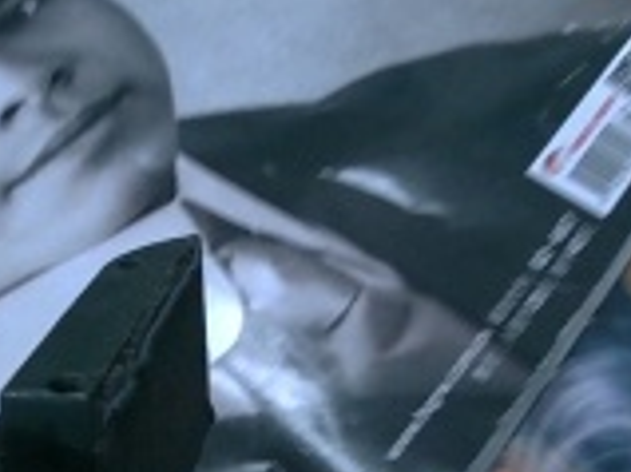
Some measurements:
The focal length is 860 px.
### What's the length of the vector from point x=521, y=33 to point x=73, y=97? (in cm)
It's about 8.3 centimeters.

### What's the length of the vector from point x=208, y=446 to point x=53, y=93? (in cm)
It's about 9.3 centimeters.

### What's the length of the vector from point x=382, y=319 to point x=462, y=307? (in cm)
It's about 1.2 centimeters.

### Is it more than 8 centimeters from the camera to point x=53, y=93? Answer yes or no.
yes

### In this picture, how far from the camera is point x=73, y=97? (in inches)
6.4 inches.

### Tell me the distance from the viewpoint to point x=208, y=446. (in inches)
Around 3.8 inches.

